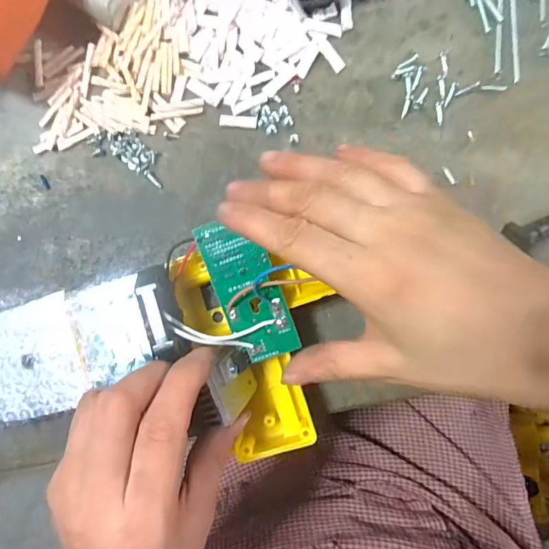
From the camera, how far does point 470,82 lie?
0.26 m

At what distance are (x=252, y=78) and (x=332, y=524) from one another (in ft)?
1.17

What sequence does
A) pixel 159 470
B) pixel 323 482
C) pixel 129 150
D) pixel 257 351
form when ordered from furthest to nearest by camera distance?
pixel 323 482 → pixel 129 150 → pixel 257 351 → pixel 159 470

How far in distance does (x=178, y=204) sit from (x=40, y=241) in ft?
0.30

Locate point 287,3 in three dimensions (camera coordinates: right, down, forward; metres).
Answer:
(0.007, -0.164, 0.256)

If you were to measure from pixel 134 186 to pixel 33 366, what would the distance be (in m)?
0.12

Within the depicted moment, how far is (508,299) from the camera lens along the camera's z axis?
0.16 m

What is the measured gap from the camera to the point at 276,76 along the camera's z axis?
0.842 ft

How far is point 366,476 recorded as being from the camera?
15.07 inches

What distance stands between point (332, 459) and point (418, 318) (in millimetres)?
281

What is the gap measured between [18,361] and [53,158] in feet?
0.42

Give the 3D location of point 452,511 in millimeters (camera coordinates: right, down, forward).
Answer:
(156, 211, 364)

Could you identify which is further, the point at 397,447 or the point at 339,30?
the point at 397,447

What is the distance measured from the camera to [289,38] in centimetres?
25.7

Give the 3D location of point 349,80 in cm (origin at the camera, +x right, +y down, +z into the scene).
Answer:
(4.5, -11.8, 25.9)

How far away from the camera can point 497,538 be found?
1.161ft

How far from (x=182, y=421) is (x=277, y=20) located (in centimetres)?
23.8

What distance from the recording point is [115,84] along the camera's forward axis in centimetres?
25.5

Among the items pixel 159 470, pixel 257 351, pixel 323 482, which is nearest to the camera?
pixel 159 470

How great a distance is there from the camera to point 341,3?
25.9 centimetres

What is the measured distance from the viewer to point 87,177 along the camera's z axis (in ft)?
0.84

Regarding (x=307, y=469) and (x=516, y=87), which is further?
(x=307, y=469)
